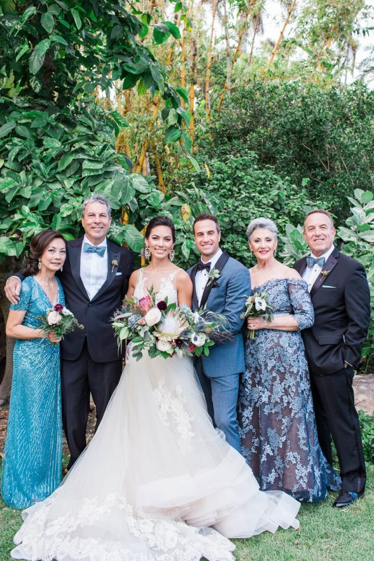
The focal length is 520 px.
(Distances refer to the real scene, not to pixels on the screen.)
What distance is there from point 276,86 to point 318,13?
22.2ft

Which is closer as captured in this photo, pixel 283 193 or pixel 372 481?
pixel 372 481

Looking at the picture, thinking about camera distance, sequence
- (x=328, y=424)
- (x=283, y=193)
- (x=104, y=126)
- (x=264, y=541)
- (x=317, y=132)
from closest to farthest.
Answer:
(x=264, y=541)
(x=328, y=424)
(x=104, y=126)
(x=283, y=193)
(x=317, y=132)

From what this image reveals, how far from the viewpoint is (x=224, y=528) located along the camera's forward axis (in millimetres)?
3104

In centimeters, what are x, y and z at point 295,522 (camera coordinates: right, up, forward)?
(69, -152, 327)

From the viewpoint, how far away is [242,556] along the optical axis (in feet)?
9.64

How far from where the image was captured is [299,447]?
351cm

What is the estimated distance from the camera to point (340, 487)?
12.4 feet

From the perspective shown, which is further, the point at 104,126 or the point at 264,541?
the point at 104,126

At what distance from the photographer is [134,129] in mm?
7300

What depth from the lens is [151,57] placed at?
468cm

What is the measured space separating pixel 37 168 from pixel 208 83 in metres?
7.66

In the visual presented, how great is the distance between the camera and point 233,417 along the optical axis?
3.55 meters

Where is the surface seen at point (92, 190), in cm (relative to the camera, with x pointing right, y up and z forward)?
(-77, 73, 420)

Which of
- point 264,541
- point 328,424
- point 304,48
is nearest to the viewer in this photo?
point 264,541

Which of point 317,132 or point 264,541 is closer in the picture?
point 264,541

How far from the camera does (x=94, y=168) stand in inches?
161

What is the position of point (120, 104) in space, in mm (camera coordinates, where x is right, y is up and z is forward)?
(-1013, 2676, 7930)

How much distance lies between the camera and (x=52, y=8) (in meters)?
4.03

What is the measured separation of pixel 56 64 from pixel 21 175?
1.65 m

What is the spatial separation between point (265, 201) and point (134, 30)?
7.63 ft

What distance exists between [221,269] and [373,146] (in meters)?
6.42

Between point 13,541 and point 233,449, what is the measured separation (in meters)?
1.43
